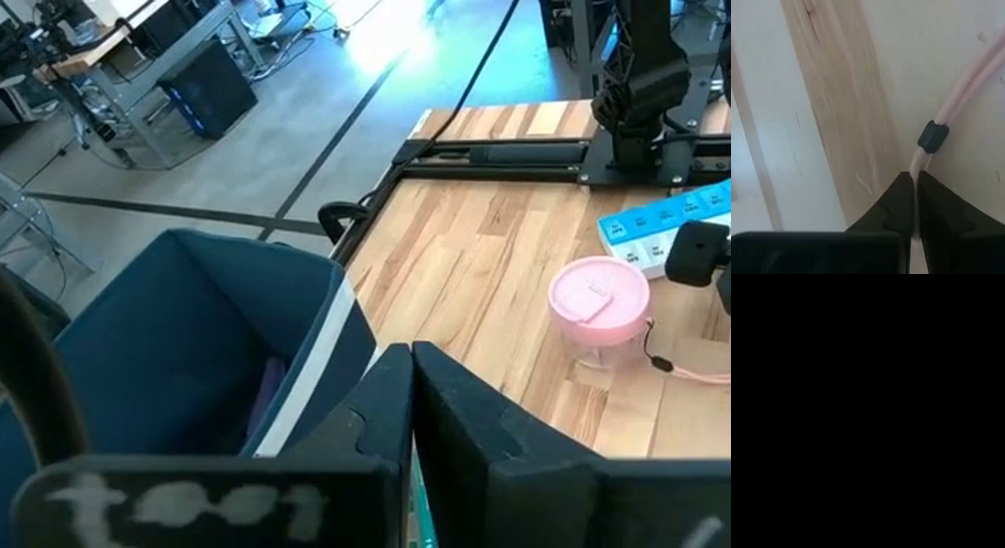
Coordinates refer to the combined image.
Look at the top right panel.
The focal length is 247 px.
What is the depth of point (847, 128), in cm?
11.5
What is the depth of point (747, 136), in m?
0.130
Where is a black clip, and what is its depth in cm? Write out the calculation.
Location: (934, 137)
Opposite edges: (925, 151), (940, 124)
Size in pixels = sqrt((940 - 925)^2 + (151 - 124)^2) = 31 px
Real size ≈ 1.2 cm
Depth = focal length * real size / size in pixels = 247 * 1.2 / 31 = 9.6 cm
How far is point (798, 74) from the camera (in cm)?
12.0
